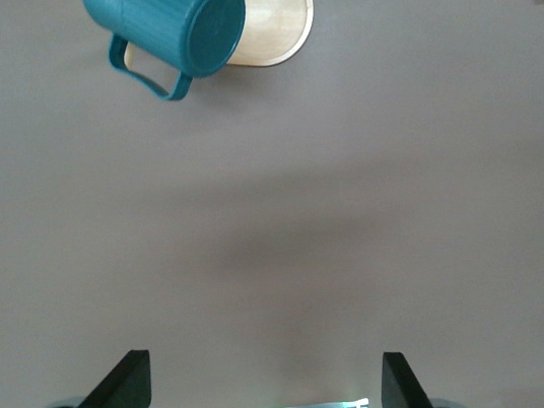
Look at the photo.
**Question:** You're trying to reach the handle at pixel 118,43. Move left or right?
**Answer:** left

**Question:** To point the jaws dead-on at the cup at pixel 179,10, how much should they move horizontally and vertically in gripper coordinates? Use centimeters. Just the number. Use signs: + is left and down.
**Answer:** (6.6, -18.7)

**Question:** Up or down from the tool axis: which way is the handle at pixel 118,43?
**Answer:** up

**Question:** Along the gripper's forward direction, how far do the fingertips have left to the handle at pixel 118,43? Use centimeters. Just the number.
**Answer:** 18.0

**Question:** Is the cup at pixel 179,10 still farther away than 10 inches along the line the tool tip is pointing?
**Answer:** no

